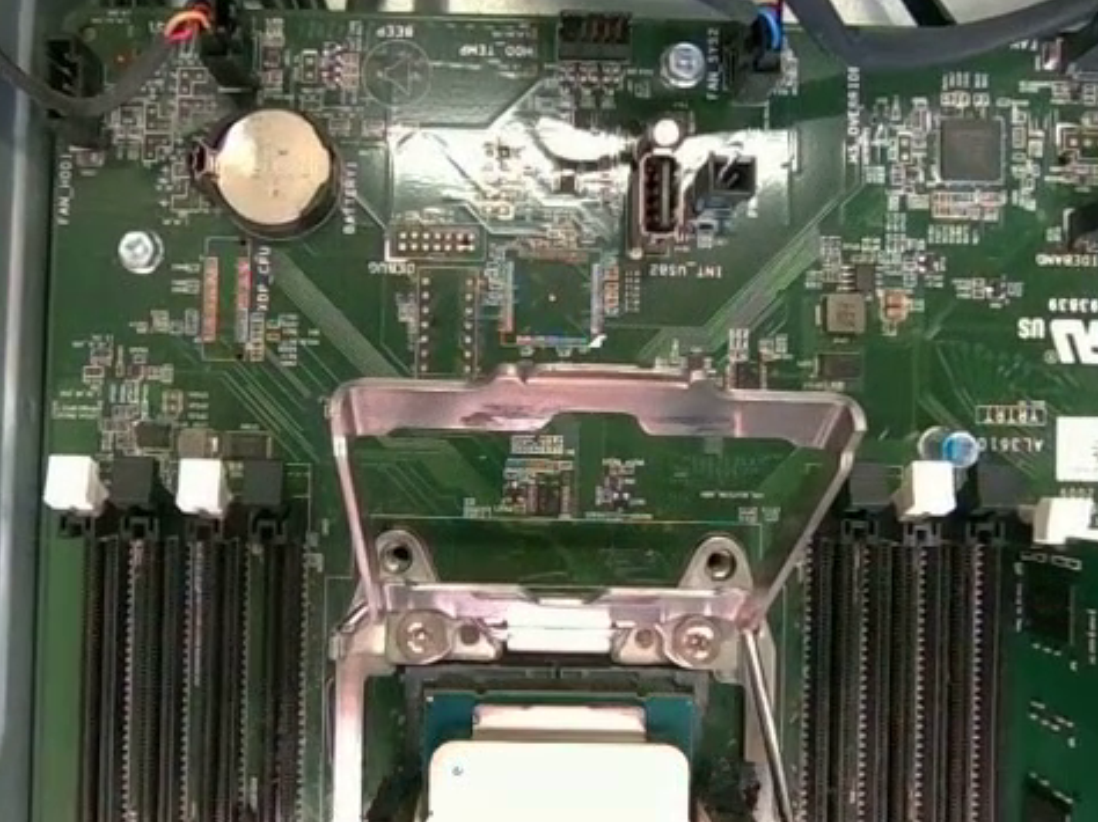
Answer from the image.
<question>Quick check: width of the chip at (967,140)?</question>
<answer>1.1 centimetres</answer>
<question>Depth of the chip at (967,140) from the viewer?</question>
<answer>16.2 centimetres</answer>
